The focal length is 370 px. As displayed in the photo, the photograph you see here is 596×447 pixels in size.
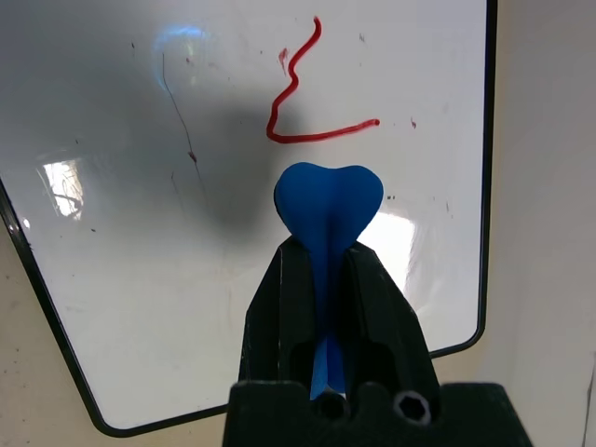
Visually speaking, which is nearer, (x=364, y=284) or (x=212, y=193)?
(x=364, y=284)

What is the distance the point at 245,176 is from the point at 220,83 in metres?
0.039

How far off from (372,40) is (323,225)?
90mm

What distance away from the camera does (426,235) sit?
184 mm

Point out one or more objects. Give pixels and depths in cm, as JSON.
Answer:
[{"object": "red squiggle", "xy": [294, 82], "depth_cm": 15.0}]

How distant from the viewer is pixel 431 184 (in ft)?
0.580

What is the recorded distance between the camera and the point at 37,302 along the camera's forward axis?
0.482ft

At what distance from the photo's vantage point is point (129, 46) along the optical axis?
13.5cm

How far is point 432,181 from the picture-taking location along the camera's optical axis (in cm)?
17.6

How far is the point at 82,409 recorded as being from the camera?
0.163m

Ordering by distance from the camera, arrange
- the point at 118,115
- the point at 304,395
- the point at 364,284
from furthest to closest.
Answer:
the point at 118,115
the point at 364,284
the point at 304,395

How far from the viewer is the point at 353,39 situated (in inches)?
5.90

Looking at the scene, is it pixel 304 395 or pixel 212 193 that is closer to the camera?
pixel 304 395

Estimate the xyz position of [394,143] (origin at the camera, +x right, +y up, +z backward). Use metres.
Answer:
(0.047, 0.036, -0.167)

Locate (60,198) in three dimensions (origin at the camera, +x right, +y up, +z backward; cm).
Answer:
(-9.3, 1.0, -14.6)

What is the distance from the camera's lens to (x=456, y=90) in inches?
6.51

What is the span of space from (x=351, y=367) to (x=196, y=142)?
105mm
